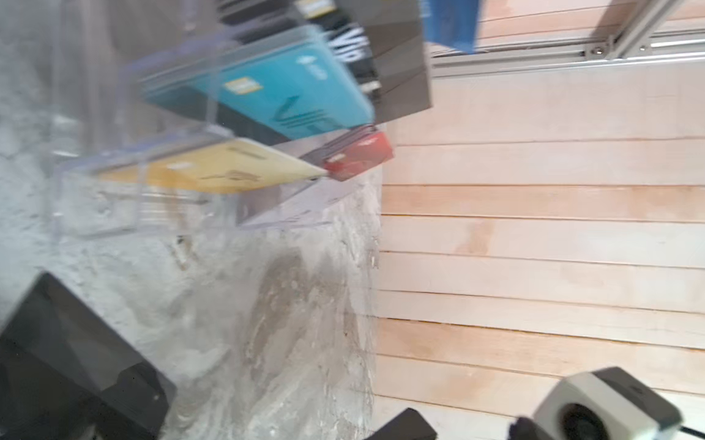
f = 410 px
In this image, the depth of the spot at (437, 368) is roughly 80 cm.
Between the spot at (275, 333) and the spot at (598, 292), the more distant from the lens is the spot at (598, 292).
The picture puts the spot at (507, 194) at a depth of 78 cm.
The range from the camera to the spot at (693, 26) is 70 cm.
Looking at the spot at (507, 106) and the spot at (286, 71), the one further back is the spot at (507, 106).
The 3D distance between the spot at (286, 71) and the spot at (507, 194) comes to 73 cm.
